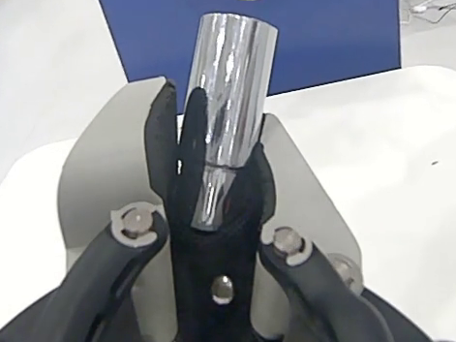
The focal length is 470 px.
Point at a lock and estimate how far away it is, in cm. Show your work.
Pixel: (228, 98)
Edge pixels: (202, 228), (241, 14)
Span in the image = sqrt((241 - 202)^2 + (228 - 14)^2) = 218 px
Physical span: about 5.3 cm
Depth = focal length * physical span / span in the image = 470 * 5.3 / 218 = 11.4 cm
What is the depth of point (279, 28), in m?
0.639
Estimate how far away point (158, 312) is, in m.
0.093
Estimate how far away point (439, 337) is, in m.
0.296
